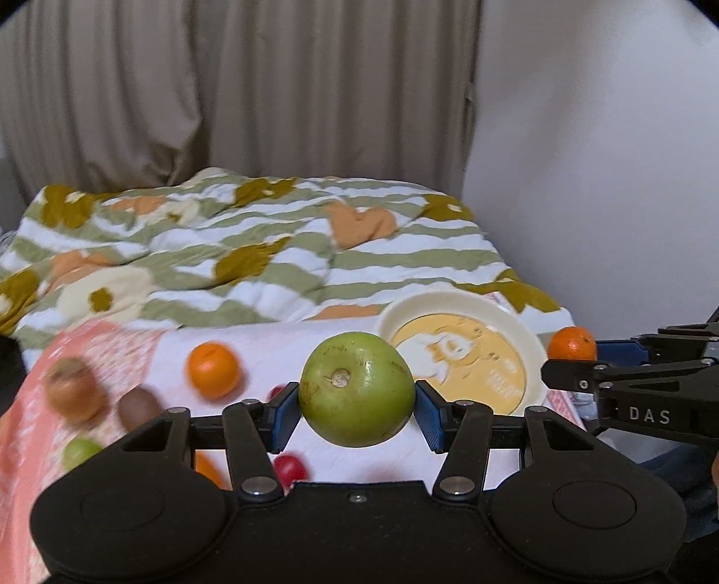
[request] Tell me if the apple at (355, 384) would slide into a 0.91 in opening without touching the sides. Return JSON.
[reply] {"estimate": false}
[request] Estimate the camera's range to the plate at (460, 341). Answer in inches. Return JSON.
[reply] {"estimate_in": 15.3}
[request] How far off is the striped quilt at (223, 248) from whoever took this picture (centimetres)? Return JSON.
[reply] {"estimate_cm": 81.6}
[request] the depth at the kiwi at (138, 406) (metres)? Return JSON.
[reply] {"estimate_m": 0.250}
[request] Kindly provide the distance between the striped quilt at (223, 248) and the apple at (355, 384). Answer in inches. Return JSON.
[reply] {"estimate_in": 31.4}
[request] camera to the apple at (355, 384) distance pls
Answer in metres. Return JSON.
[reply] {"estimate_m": 0.127}
